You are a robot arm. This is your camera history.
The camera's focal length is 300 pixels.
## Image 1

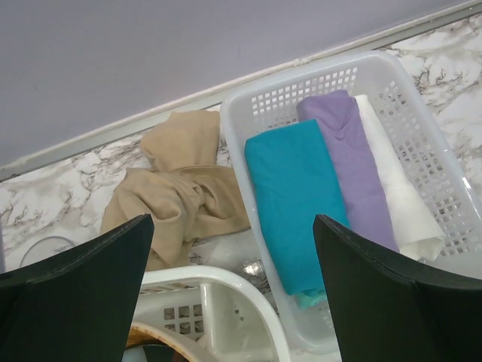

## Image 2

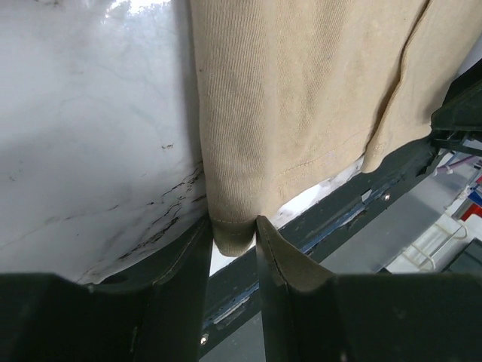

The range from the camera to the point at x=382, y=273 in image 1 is 7.7 cm.
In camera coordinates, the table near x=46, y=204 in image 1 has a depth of 50.1 cm.
